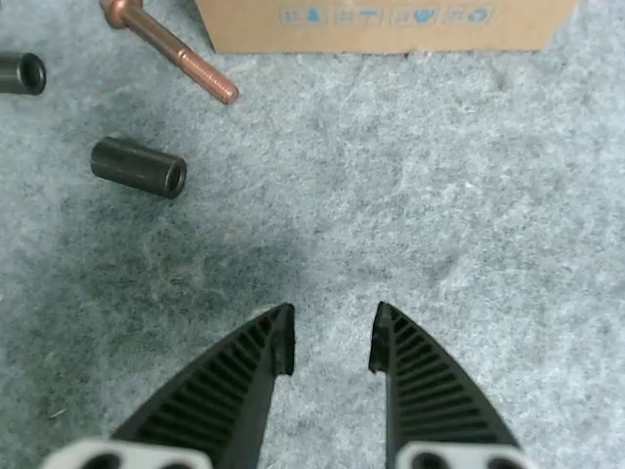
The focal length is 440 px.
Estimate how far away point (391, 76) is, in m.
0.201
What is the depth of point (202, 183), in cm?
19.0
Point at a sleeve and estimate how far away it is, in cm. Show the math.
Pixel: (140, 166)
Endpoints: (92, 151), (184, 181)
Span in the image = √((184 - 92)² + (181 - 151)²) = 97 px
True span ≈ 3.9 cm
Depth = focal length · true span / span in the image = 440 · 3.9 / 97 = 17.7 cm
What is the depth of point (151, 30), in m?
0.196
